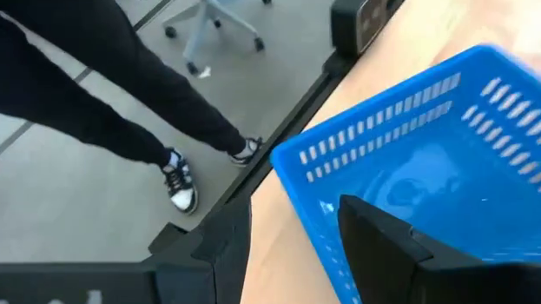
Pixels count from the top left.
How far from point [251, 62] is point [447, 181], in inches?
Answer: 53.6 in
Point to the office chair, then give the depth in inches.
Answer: [239, 21], 59.5 in
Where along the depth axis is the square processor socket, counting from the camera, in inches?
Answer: not found
